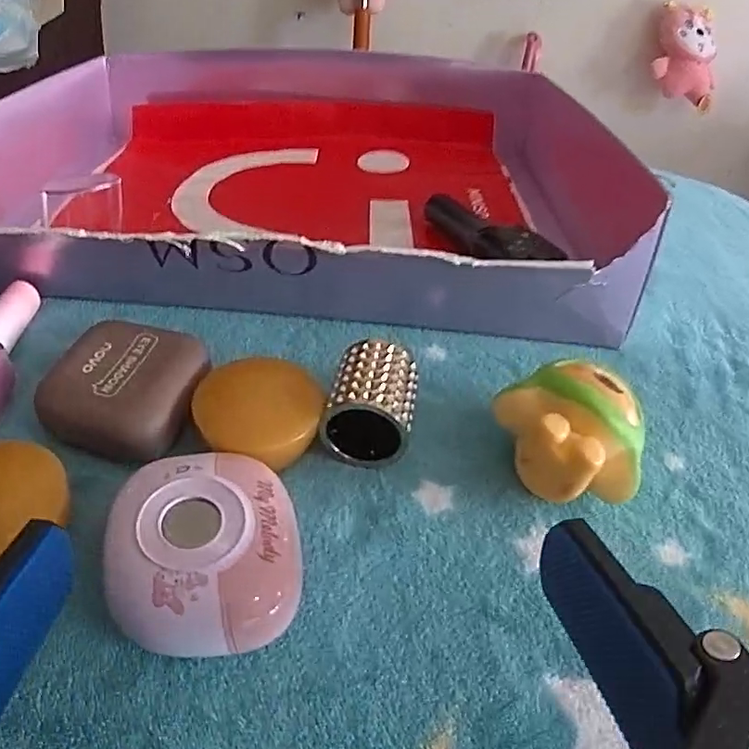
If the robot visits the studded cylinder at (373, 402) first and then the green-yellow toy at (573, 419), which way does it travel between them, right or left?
right
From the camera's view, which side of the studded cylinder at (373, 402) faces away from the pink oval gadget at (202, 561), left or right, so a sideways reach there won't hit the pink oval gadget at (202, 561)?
right
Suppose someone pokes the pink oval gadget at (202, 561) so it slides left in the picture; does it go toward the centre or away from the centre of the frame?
away from the centre
